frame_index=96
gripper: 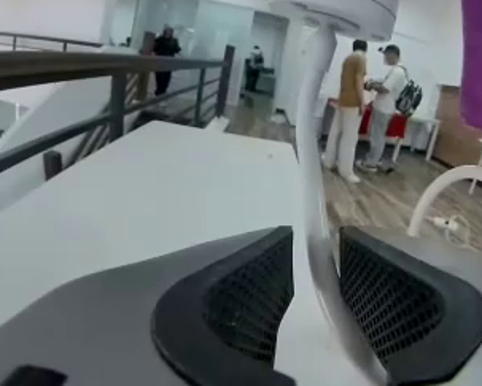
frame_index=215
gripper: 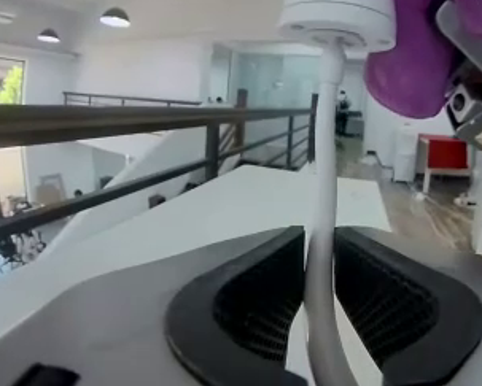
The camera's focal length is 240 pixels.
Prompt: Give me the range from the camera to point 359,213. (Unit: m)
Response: approximately 0.65 m

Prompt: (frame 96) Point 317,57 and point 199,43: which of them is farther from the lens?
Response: point 199,43

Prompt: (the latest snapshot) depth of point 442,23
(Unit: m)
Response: approximately 0.08 m

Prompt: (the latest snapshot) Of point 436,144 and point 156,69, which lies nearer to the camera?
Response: point 436,144

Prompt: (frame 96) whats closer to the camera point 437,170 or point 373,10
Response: point 373,10

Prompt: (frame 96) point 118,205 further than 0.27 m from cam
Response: yes

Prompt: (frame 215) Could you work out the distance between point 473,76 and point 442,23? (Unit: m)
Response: approximately 0.10 m

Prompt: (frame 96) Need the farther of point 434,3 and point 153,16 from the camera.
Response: point 153,16

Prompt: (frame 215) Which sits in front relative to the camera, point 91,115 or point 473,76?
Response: point 473,76

